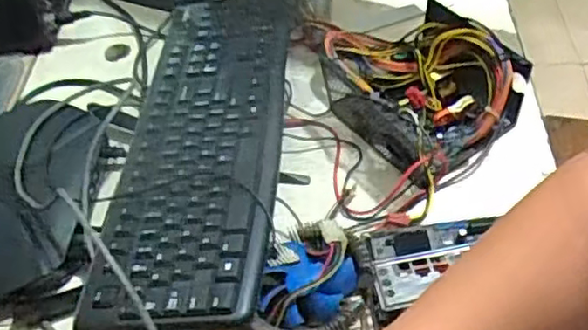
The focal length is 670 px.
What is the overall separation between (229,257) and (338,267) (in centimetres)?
9.1

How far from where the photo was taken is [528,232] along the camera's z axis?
0.35 metres

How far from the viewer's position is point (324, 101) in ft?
2.44

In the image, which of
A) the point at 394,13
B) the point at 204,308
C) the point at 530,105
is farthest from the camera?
the point at 394,13

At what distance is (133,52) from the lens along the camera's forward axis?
2.558ft

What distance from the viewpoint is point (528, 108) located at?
2.234 ft

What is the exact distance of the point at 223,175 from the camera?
613 mm

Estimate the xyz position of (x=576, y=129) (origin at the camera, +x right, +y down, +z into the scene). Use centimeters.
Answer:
(51.3, -6.4, 118.7)

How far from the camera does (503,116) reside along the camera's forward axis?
0.69 meters

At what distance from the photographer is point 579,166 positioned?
356 mm

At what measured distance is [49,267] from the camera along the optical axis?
59.2 cm

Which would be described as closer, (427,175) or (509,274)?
(509,274)

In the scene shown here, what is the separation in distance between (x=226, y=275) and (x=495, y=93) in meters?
0.32

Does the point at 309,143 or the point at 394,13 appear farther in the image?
the point at 394,13

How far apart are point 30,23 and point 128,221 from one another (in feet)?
0.96

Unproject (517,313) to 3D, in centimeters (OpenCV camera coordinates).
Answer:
(11.9, 8.0, 35.1)

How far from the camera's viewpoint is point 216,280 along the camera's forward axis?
0.54m

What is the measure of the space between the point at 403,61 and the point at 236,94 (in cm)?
18.6

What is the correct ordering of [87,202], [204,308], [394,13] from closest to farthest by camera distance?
[204,308] < [87,202] < [394,13]

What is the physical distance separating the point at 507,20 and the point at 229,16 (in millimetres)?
350

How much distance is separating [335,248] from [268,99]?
0.654ft

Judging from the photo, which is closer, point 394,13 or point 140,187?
point 140,187

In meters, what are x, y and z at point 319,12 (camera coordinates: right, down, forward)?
(0.033, -0.192, 0.843)
